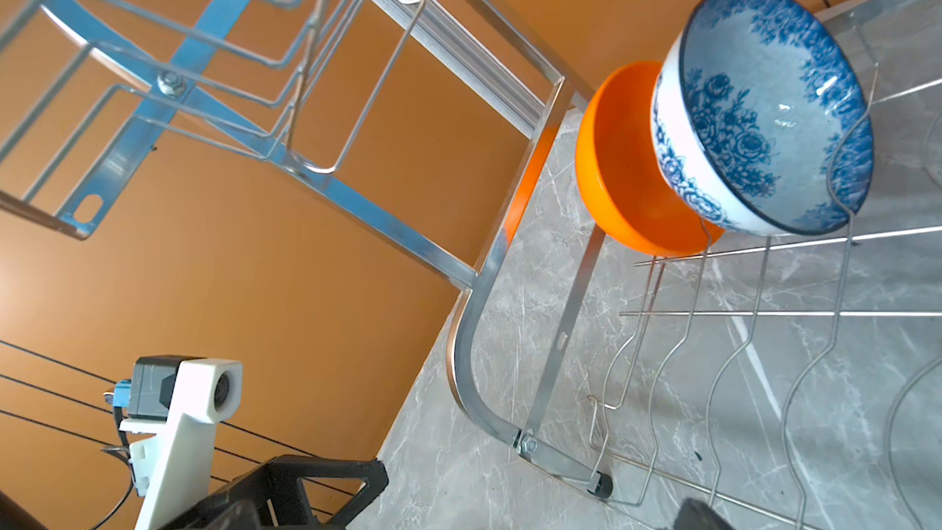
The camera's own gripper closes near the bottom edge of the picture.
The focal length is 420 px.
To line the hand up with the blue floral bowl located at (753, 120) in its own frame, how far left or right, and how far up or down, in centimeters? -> Move the gripper 17.0 cm to the right and 5.6 cm up.
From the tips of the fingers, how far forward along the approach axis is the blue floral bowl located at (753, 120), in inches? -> 7.6 in or so.
